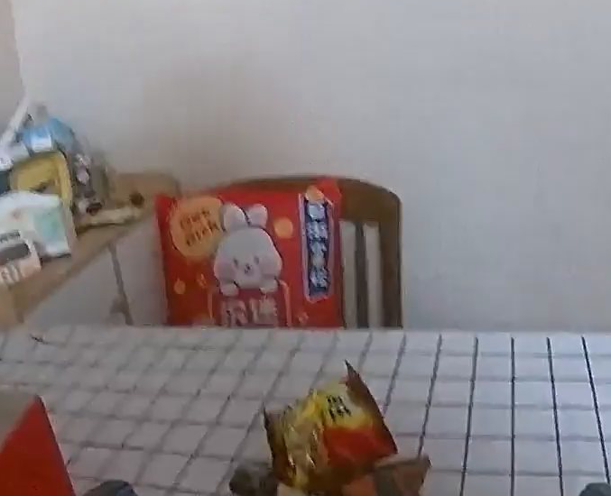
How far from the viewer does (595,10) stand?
32.99 inches

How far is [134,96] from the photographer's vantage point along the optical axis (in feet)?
3.167

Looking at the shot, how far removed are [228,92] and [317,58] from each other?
0.150m

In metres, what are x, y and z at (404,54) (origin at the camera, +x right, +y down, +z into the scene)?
(0.138, -0.283, 0.944)

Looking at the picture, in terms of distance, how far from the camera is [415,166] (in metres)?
0.989

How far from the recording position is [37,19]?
0.810 metres

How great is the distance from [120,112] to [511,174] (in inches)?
22.47

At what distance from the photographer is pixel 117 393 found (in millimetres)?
428

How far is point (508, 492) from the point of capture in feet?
0.978

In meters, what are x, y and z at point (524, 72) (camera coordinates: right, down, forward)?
(0.304, -0.255, 0.899)

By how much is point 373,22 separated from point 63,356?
676mm

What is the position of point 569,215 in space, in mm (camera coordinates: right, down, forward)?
(388, -55, 944)

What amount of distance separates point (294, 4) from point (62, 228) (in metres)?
0.534

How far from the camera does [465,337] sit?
44.4 cm

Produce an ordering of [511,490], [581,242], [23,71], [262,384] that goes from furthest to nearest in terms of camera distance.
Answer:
[581,242], [23,71], [262,384], [511,490]

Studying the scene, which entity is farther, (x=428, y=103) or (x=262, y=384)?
(x=428, y=103)

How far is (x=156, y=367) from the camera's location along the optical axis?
0.457 meters

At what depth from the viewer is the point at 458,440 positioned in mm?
341

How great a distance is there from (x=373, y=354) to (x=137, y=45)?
762 millimetres

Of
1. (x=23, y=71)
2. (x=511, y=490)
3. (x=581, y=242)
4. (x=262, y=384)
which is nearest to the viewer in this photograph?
(x=511, y=490)

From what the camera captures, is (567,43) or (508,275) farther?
(508,275)

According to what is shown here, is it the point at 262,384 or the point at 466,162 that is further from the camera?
the point at 466,162

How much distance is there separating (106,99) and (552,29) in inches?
24.95
